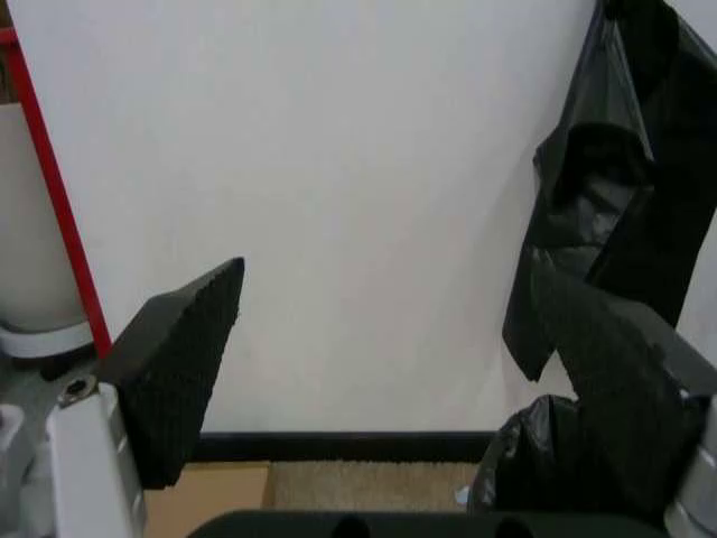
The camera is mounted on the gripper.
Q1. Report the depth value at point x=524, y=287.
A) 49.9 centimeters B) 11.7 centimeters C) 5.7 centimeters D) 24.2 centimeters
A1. A) 49.9 centimeters

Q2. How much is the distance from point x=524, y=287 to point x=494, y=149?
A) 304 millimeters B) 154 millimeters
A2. B) 154 millimeters

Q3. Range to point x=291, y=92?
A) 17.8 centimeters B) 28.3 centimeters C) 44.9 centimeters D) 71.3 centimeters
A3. C) 44.9 centimeters

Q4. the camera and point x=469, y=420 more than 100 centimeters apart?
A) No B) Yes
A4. A) No

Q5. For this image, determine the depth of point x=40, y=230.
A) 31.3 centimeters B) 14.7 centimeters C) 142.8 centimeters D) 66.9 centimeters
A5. D) 66.9 centimeters

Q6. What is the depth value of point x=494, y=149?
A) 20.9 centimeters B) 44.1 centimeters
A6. B) 44.1 centimeters

